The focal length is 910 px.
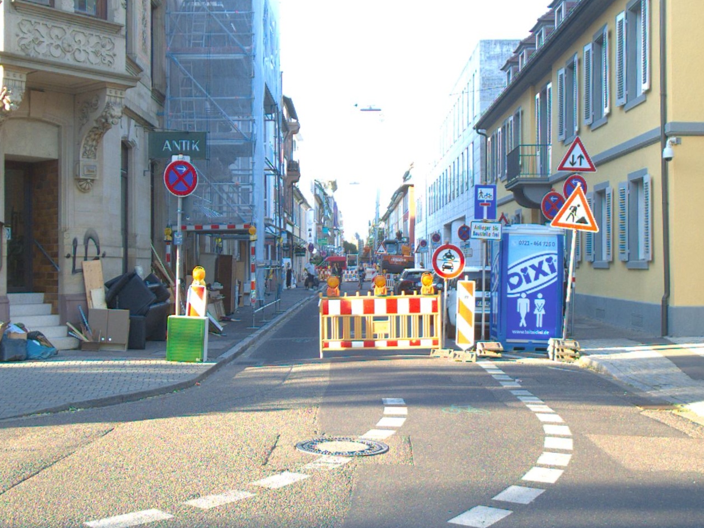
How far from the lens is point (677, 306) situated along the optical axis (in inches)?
722

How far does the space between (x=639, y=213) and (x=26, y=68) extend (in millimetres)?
13849

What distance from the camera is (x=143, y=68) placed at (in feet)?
65.1

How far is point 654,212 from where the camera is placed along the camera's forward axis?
19661 millimetres

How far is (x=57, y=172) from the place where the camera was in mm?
16407

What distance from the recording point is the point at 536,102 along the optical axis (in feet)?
107

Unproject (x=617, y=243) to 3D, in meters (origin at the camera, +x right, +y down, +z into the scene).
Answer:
(6.53, -0.48, 22.50)

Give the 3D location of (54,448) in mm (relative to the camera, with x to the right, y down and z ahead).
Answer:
(-2537, 1506, 7712)

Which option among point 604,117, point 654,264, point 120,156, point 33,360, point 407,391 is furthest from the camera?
point 604,117

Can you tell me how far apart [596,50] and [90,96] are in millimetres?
14133

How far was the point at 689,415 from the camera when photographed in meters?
10.2

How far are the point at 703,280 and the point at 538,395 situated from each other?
8898 mm

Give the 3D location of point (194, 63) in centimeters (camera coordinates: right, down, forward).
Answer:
(-400, -487, 2297)

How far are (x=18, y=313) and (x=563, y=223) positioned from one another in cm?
973

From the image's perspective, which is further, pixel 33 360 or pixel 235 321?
pixel 235 321

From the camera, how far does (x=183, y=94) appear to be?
22.1 meters

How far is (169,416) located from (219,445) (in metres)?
1.87

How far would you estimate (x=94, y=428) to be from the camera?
8.73m

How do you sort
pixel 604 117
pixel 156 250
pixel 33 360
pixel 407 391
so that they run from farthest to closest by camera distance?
pixel 604 117 > pixel 156 250 > pixel 33 360 > pixel 407 391

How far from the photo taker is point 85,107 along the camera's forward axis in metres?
16.2

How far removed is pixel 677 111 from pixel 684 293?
3.49m

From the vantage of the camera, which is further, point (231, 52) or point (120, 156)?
point (231, 52)

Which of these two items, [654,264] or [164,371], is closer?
[164,371]
